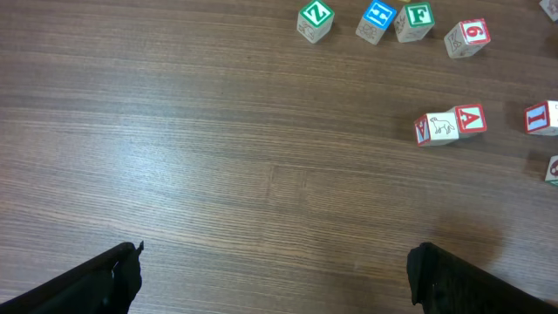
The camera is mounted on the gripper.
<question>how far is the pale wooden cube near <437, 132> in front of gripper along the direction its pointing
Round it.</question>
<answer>Still 20 centimetres.</answer>
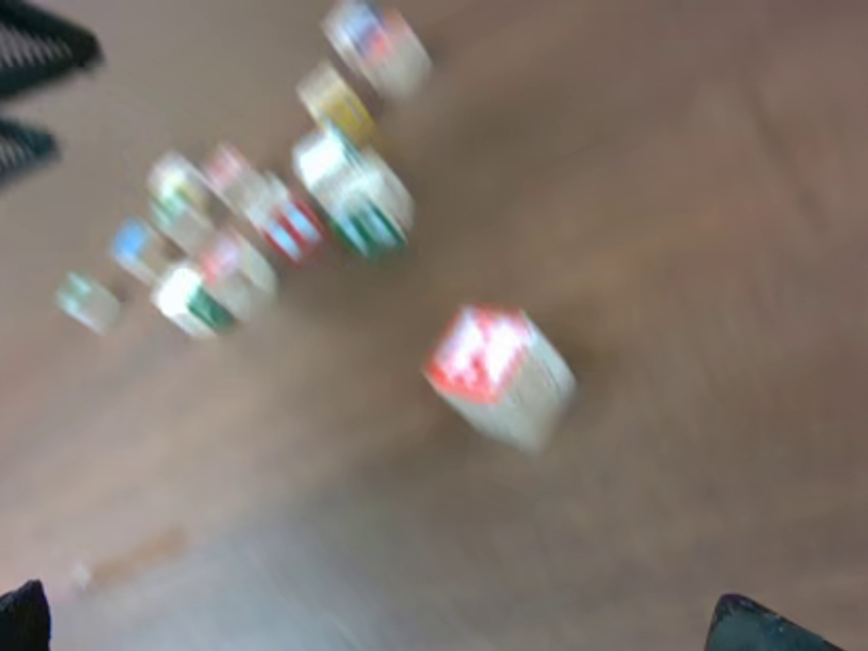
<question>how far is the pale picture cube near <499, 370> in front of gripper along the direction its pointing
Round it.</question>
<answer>Still 12 centimetres.</answer>
